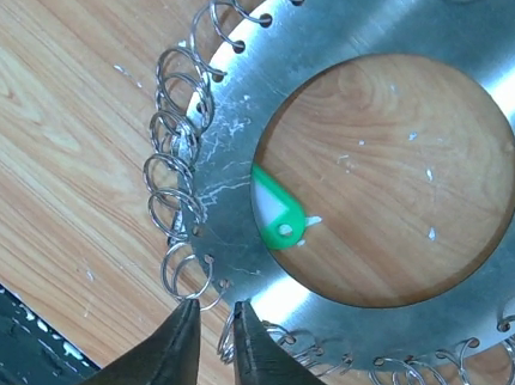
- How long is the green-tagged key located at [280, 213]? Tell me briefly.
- Tip to tip, the green-tagged key located at [280, 213] measures about 2.6cm.
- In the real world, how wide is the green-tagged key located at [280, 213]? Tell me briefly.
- A gripper closing on the green-tagged key located at [280, 213] needs an opening of about 1.5cm.
